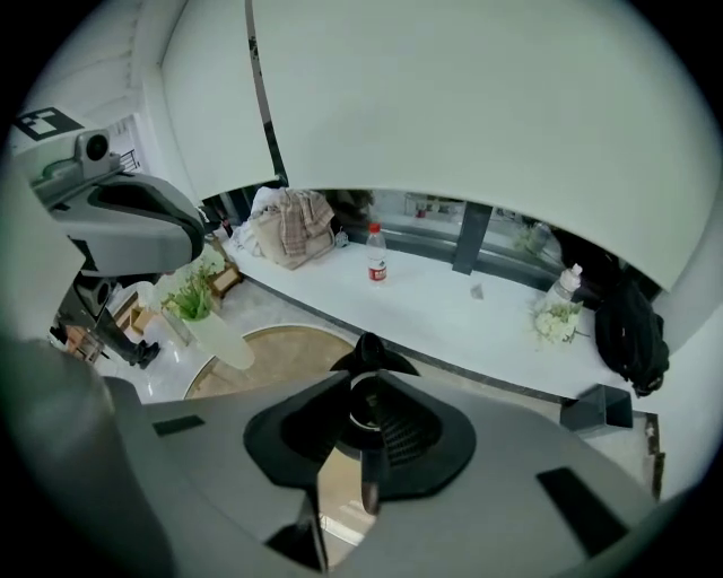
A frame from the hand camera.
Question: What margin of depth does the spot at pixel x=331, y=271 have over the spot at pixel x=221, y=371? I need it in millimeters.
Answer: 336

Question: depth check: the spot at pixel x=277, y=143 vs the spot at pixel x=243, y=316, which is farther
Answer: spot at pixel x=243, y=316

Question: Which one is deeper in the image, the spot at pixel x=430, y=247 or the spot at pixel x=356, y=227?
Answer: spot at pixel x=356, y=227

